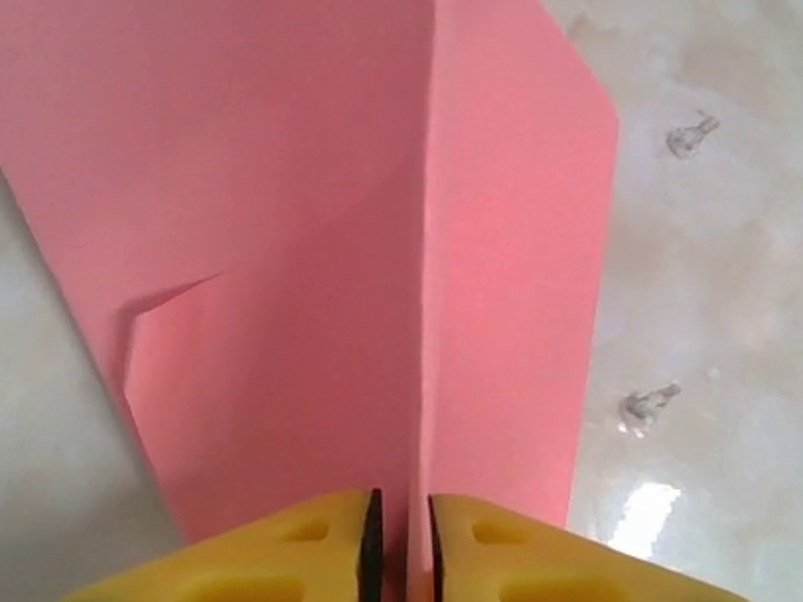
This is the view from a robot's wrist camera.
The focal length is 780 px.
Compute the left/right, up/down and forward/back components of the move to the paper plane seen at [273, 64], in the hand frame.
Answer: Along the gripper's own axes, the paper plane seen at [273, 64] is offset from the fingertips by 2.1 cm to the left, 4.4 cm up and 5.3 cm forward.
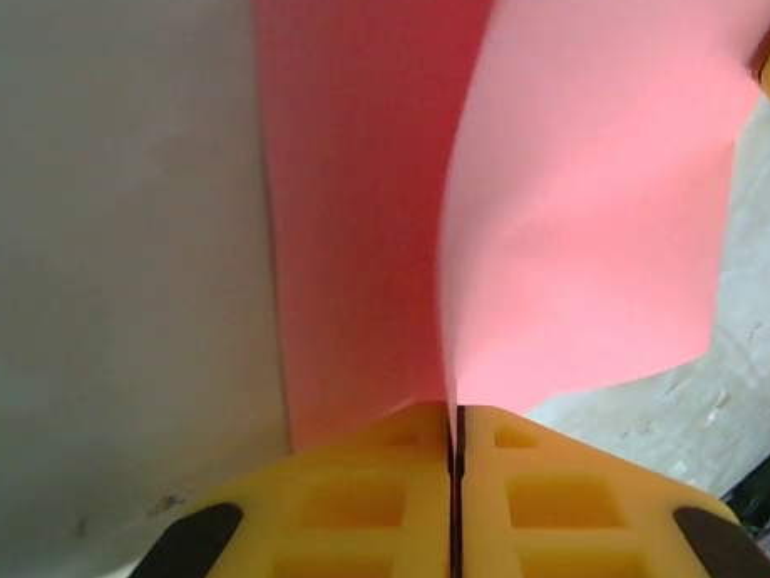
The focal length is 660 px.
Compute the left/right, up/down and forward/back components of the move to the sheet seen at [598, 124], in the hand frame.
Answer: Along the gripper's own axes, the sheet seen at [598, 124] is offset from the fingertips by 2.0 cm to the right, 3.9 cm up and 2.1 cm forward.
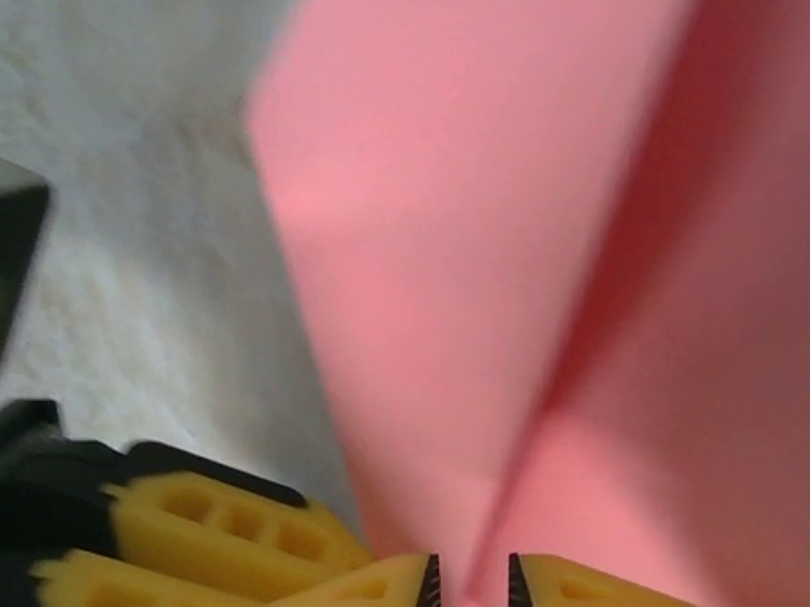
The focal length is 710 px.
Compute the left/right, up/down and forward/back components of the move to the paper seen at [651, 242], in the hand frame.
Answer: Along the gripper's own axes, the paper seen at [651, 242] is offset from the fingertips by 2.4 cm to the right, 4.0 cm up and 2.3 cm forward.
